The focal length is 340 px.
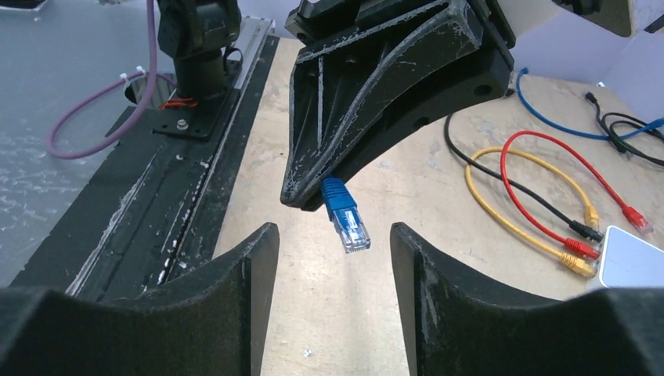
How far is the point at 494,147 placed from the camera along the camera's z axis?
1.643 ft

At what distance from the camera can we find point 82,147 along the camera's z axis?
38.5 centimetres

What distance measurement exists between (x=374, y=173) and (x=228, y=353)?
36.7 cm

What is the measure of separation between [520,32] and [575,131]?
1.718ft

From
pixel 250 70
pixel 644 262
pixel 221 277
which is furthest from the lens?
pixel 250 70

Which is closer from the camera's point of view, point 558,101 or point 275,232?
point 275,232

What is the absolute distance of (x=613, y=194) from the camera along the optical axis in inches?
18.37

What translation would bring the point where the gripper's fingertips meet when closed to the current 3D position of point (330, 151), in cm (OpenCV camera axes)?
(-0.2, -4.6, 1.9)

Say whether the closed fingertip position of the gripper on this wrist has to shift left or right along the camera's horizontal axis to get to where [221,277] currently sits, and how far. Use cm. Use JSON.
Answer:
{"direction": "left", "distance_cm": 2.9}

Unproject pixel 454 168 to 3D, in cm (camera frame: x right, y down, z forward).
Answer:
(15.9, -3.4, 46.3)

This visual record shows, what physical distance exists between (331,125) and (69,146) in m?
0.37

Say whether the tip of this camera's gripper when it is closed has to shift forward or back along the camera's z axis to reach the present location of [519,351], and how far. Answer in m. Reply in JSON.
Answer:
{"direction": "back", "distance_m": 0.100}

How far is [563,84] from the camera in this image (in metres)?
0.70

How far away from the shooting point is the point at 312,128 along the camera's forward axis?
177mm

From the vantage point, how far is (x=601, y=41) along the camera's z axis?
69.4 centimetres

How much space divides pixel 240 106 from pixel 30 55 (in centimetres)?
31.4

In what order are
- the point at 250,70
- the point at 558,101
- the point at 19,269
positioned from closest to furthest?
1. the point at 19,269
2. the point at 250,70
3. the point at 558,101

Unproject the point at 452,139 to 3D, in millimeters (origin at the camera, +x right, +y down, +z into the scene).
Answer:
(171, -79, 508)

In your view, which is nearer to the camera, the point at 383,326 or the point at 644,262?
the point at 383,326

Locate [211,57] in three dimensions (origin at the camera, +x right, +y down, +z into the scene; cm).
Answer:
(-16.1, -17.2, 43.1)

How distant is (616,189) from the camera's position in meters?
0.48

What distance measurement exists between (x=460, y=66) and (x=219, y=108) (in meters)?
0.39

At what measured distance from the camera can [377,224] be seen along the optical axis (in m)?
0.38

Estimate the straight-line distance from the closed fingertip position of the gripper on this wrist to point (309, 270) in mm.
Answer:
188

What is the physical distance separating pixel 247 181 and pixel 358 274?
6.60 inches

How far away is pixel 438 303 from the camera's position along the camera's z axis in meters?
0.08

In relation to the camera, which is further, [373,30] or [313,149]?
[313,149]
